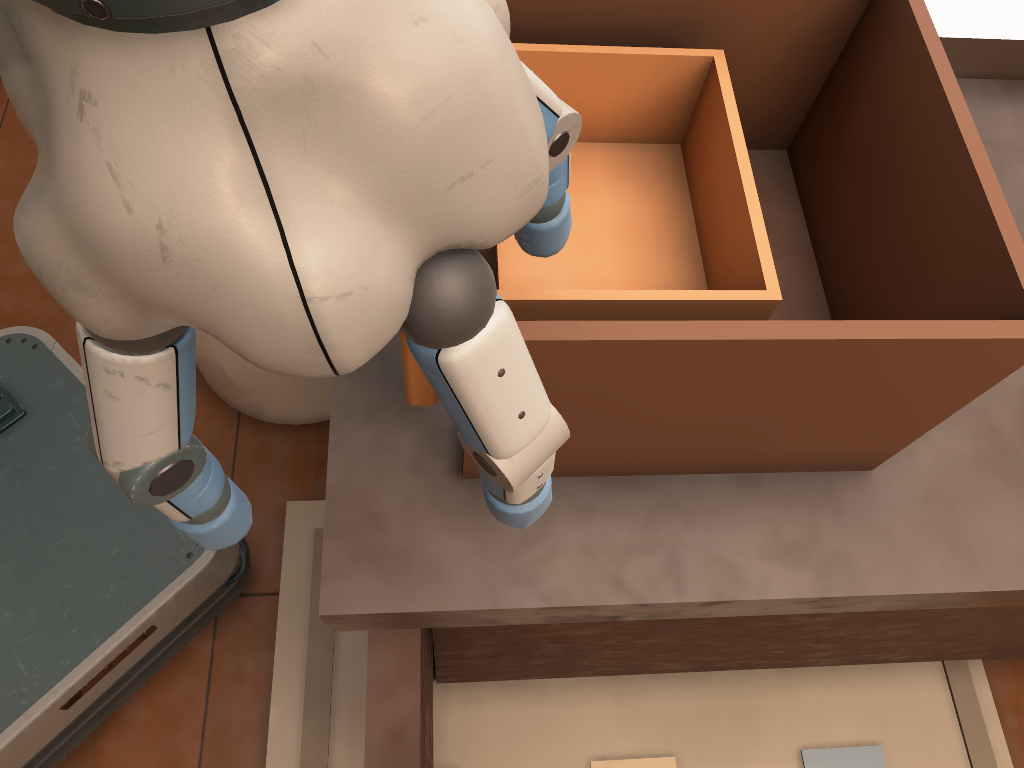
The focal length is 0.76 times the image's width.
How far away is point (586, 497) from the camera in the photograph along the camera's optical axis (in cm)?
41.0

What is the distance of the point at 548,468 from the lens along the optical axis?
0.215 meters

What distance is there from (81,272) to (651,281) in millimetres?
324

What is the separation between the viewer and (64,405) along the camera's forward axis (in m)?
1.123

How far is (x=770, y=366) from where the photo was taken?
307mm

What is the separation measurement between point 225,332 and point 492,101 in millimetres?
60

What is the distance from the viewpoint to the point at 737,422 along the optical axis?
1.172ft

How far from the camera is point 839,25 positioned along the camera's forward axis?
1.398ft

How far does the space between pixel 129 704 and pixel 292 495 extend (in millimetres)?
392

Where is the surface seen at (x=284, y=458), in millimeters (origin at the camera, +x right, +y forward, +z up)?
(-401, 1375, -131)

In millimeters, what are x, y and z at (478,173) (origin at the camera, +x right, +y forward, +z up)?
(-6, 138, 37)

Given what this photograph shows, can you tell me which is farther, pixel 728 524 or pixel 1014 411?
pixel 1014 411

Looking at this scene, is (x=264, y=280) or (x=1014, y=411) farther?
(x=1014, y=411)

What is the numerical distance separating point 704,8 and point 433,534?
30.9 cm

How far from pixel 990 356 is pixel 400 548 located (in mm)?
274

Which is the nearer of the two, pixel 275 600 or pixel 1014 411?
pixel 1014 411

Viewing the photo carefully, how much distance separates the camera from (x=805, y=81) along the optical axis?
461 millimetres

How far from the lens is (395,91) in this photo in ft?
0.398

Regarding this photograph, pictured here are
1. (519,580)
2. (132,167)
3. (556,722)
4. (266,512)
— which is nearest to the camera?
(132,167)

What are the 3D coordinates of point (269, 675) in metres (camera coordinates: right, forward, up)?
(-0.379, 1.218, -0.455)

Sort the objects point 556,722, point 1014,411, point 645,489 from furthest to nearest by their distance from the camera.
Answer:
point 556,722 → point 1014,411 → point 645,489

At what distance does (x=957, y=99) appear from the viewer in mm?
351

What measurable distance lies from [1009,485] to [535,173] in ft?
1.327
